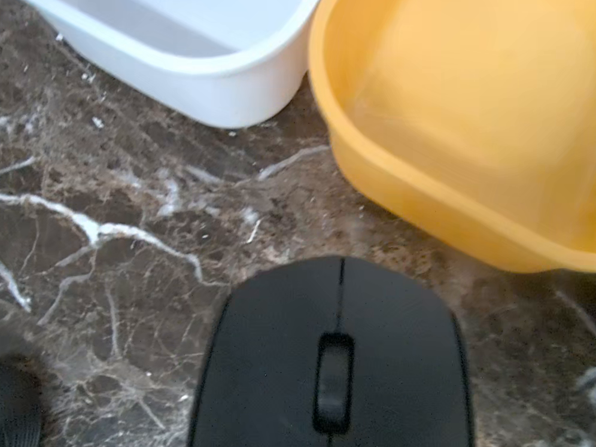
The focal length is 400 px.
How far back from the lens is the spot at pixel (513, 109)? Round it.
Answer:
9 in
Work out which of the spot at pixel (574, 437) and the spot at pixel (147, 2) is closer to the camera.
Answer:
The spot at pixel (574, 437)
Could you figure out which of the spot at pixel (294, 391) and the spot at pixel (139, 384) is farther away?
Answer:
The spot at pixel (139, 384)
